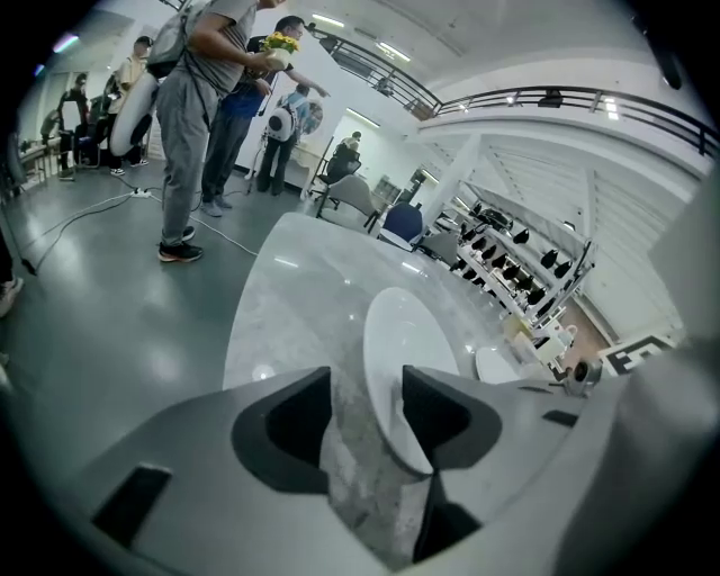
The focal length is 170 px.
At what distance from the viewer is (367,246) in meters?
0.338

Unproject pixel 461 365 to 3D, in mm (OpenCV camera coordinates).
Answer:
(134, 110, 200)

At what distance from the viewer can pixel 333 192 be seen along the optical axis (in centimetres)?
140.0

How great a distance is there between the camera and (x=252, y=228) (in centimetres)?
142.1

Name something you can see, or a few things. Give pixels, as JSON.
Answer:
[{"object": "plate", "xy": [411, 332]}]

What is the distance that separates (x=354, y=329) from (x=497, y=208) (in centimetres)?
298.8

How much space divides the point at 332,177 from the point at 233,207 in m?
2.104

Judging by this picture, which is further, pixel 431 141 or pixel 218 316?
pixel 431 141

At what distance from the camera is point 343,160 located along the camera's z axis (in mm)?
2882

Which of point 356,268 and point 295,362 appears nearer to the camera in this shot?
point 295,362

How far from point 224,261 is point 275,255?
4.040 feet

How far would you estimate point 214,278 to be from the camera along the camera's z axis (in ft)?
2.858

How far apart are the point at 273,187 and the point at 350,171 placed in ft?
5.092

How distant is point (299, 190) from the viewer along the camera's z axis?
9.213ft

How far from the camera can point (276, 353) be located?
0.334 feet

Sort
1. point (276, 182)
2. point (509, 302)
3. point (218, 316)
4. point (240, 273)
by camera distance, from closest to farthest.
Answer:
point (218, 316)
point (240, 273)
point (509, 302)
point (276, 182)

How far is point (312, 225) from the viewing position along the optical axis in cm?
28.2

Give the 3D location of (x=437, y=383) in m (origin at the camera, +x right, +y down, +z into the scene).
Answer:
(0.035, 0.047, 0.070)
